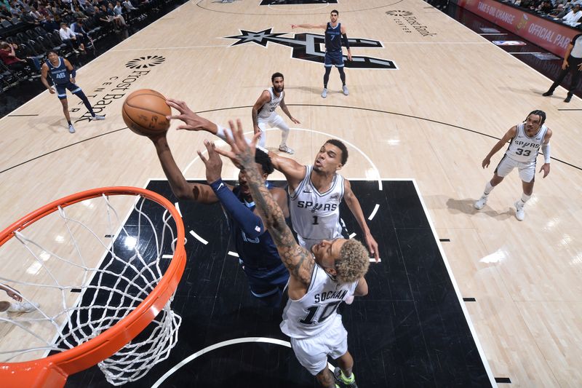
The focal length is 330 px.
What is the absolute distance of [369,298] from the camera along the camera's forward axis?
3.81 metres

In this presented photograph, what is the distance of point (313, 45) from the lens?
11.7 m

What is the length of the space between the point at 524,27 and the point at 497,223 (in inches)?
440

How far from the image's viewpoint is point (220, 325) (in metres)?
3.59

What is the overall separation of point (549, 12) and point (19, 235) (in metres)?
16.9

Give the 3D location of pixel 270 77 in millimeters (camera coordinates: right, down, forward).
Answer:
(-588, -3304, 9289)

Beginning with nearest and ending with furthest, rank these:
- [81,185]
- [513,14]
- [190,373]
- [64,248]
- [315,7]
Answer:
[190,373] → [64,248] → [81,185] → [513,14] → [315,7]

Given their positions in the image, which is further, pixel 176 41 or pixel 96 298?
pixel 176 41

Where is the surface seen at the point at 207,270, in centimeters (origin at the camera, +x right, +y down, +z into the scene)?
(-106, 97, 417)

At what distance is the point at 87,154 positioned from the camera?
6453 mm

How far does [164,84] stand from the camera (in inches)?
358

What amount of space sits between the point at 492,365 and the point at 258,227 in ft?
9.15

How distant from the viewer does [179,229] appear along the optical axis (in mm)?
2363

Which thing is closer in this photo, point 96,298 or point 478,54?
point 96,298

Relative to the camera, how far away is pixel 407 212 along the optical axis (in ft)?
16.1

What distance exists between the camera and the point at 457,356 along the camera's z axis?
3303 mm

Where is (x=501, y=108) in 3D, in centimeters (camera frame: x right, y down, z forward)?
(490, -198, 761)

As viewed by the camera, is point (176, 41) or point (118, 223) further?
point (176, 41)

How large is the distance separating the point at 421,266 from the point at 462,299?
0.57 meters

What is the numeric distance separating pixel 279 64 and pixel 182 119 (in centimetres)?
863

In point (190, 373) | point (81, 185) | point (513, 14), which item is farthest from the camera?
point (513, 14)

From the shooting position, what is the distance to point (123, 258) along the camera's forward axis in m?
4.36

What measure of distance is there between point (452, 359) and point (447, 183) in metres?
3.05
